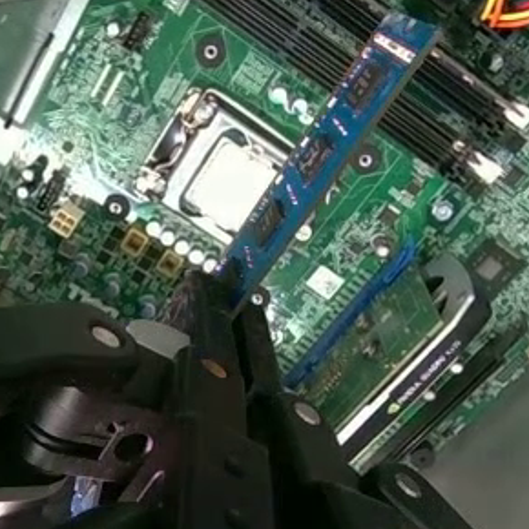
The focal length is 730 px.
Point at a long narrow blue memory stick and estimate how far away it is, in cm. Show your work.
Position in the image: (404, 41)
Endpoints: (230, 278), (418, 20)
Size in the image = √((418 - 230)² + (278 - 20)²) = 319 px
Actual size ≈ 6.4 cm
Depth = focal length × actual size / size in the image = 730 × 6.4 / 319 = 14.6 cm
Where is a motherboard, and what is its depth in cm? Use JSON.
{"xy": [477, 227], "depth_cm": 29.7}
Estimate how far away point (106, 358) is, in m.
0.112
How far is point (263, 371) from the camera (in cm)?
14.2
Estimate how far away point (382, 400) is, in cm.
26.4
